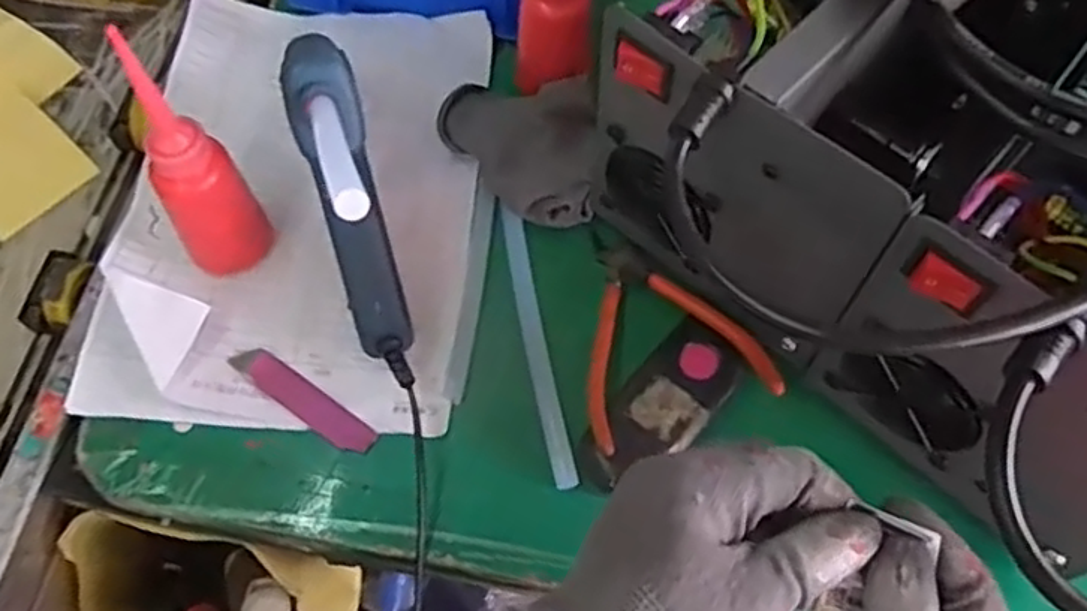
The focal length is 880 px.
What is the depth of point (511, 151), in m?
0.52
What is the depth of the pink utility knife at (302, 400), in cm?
47.9
